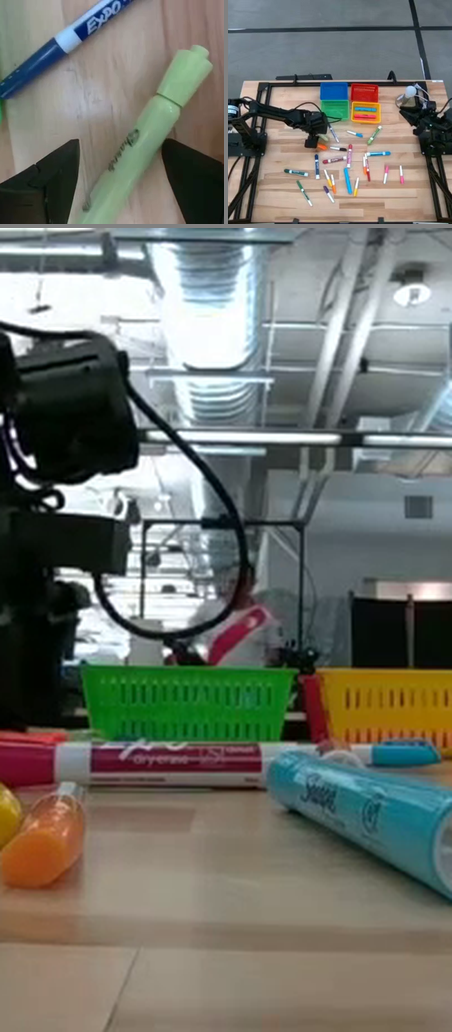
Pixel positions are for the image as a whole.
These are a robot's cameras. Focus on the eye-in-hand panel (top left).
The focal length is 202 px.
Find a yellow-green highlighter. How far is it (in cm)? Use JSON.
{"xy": [144, 140], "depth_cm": 9.6}
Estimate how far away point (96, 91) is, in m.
0.114
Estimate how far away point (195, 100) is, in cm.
10.6
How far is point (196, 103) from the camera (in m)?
0.106
